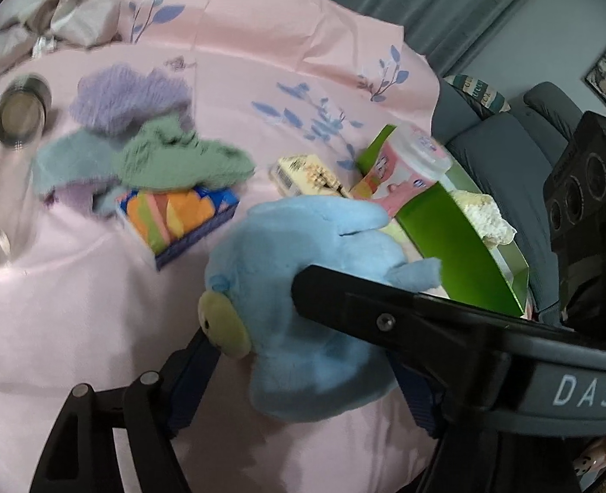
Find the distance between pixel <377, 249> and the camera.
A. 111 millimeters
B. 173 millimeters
A.
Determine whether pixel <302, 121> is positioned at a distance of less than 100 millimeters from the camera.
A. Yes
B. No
B.
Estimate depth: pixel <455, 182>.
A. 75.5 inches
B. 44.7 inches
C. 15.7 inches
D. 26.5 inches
C.
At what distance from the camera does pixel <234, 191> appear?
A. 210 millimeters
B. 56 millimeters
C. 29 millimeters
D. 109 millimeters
A.
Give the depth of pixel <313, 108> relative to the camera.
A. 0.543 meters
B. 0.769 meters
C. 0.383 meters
C.
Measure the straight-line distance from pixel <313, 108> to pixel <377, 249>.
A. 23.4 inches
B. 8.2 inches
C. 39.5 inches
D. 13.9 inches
D.
